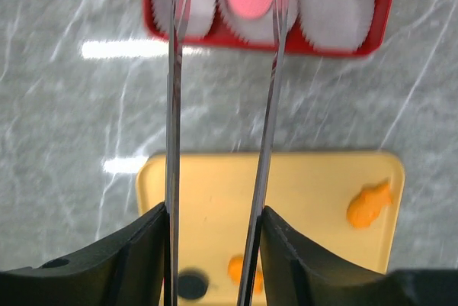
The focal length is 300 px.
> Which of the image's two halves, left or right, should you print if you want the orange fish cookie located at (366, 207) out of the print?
Left.
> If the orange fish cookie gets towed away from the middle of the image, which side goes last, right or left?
Left.
